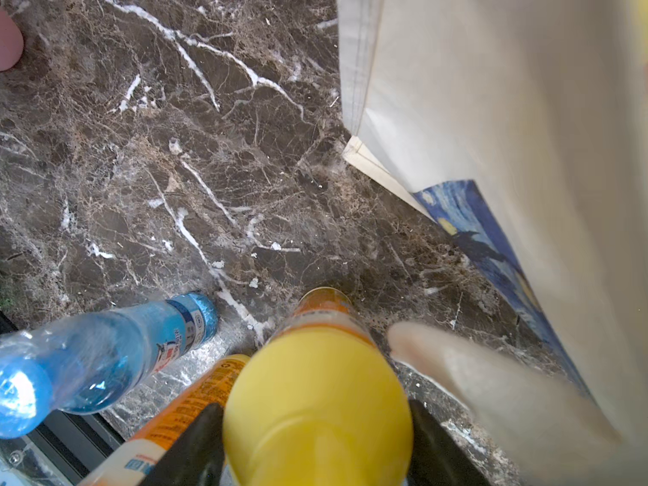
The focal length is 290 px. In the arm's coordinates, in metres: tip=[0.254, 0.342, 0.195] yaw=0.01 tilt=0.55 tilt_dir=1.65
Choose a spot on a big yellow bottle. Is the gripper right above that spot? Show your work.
Big yellow bottle: pixel (318, 430)
Where the gripper would land: (321, 327)
Error right in the picture ≈ 0.002 m
Error up in the picture ≈ 0.009 m, ignoring height (the point only appears below the landing spot because of the viewpoint)
Picture right, in the arm's axes = (cos(yaw), sin(yaw)) = (cos(0.01), sin(0.01)) = (1.000, 0.010)
Picture up, in the arm's axes = (-sin(yaw), cos(yaw)) = (-0.010, 1.000)
Move = error right * picture right + error up * picture up = 0.002 * (1.000, 0.010) + 0.009 * (-0.010, 1.000) = (0.002, 0.009) m
Goal = tip + move = (0.254, 0.342) + (0.002, 0.009) = (0.256, 0.351) m
Distance to move = sqrt(0.002^2 + 0.009^2) = 0.009 m
Lined up (within 0.02 m)? 0.009 < 0.02, so yes
